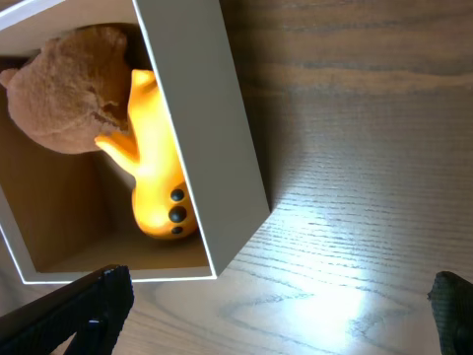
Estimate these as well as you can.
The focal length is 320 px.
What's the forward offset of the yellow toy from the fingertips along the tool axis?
Roughly 14.8 cm ahead of the tips.
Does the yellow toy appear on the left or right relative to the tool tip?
The answer is left.
